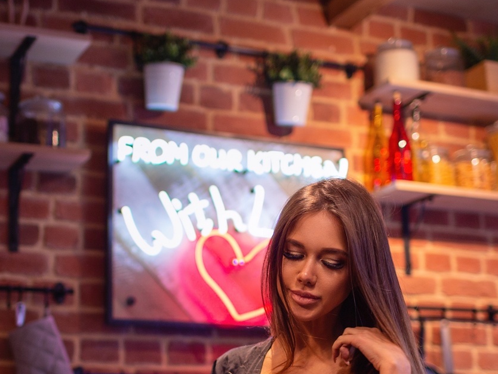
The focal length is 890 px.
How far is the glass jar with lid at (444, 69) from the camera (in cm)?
344.1
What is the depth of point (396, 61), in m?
3.328
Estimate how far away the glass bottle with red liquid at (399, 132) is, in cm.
328.7
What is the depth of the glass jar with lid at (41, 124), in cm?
282.6
